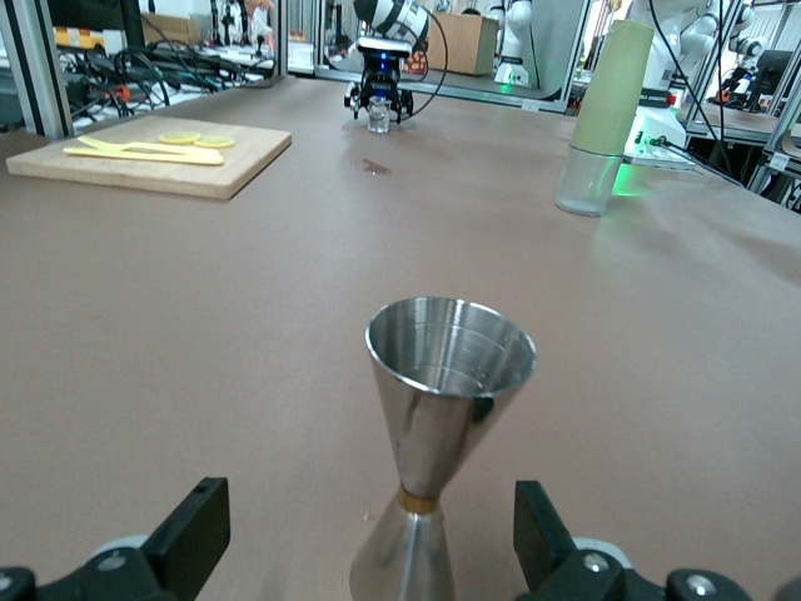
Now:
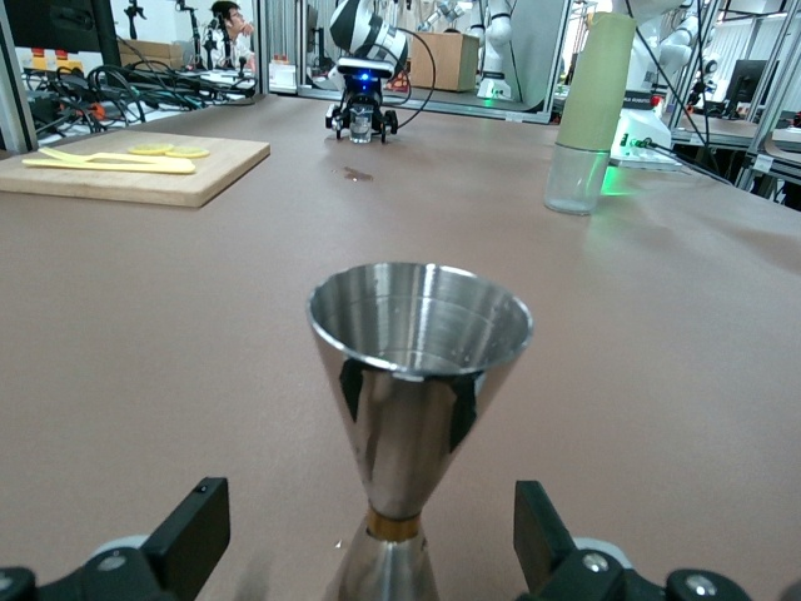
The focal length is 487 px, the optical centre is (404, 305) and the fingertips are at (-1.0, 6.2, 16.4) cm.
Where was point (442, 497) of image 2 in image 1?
[455, 482]
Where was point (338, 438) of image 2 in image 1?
[359, 431]
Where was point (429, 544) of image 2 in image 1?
[446, 519]
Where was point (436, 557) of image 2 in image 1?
[449, 531]
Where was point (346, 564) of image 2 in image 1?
[378, 531]
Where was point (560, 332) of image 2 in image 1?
[564, 334]
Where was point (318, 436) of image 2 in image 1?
[341, 427]
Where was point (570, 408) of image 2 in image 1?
[569, 407]
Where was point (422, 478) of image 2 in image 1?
[443, 469]
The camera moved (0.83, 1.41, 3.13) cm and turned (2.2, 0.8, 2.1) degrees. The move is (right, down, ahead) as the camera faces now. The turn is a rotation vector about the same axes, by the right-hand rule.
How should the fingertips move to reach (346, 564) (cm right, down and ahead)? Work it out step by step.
In image 1: (378, 531)
Lens distortion: small
With the camera's turn undone = (378, 531) rotated by (-2.2, -0.8, -2.1) degrees = (379, 555)
Shift in x = 379 − 346 = 33 px
Pixels from centre = 379 − 404 = -25 px
Depth = (focal length × move right − pixels from centre × move ahead) ÷ shift = (487 × 0.83 − (-25) × 3.13) ÷ 33 = (404.21 − (-78.25)) ÷ 33 = 482.46 ÷ 33 = 14.6 cm
Right of the camera = (x − centre x) × depth ÷ focal length = (346 − 404) × 14.6 ÷ 487 = -1.7 cm
Down from the camera = (y − centre y) × depth ÷ focal length = (564 − 305) × 14.6 ÷ 487 = 7.8 cm
Offset = (right, down, depth) − fingertips = (-1.7, 7.8, 14.6) − (-1.0, 6.2, 16.4) = (-0.7, 1.6, -1.8) cm
Would closing now pinch that exact spot? maybe
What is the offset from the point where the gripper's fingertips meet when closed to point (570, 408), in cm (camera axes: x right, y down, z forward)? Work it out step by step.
In image 1: (569, 407)
Lens distortion: small
With the camera's turn undone = (569, 407) rotated by (-2.2, -0.8, -2.1) degrees = (567, 420)
Shift in y = 420 − 408 = 12 px
Pixels from centre = 420 − 305 = 115 px
Depth = (focal length × move down − pixels from centre × move ahead) ÷ shift = (487 × 1.41 − 115 × 3.13) ÷ 12 = (686.67 − 359.95) ÷ 12 = 326.72 ÷ 12 = 27.2 cm
Right of the camera = (x − centre x) × depth ÷ focal length = (570 − 404) × 27.2 ÷ 487 = 9.3 cm
Down from the camera = (y − centre y) × depth ÷ focal length = (408 − 305) × 27.2 ÷ 487 = 5.8 cm
Offset = (right, down, depth) − fingertips = (9.3, 5.8, 27.2) − (-1.0, 6.2, 16.4) = (10.3, -0.4, 10.8) cm
Would closing now pinch that exact spot? no
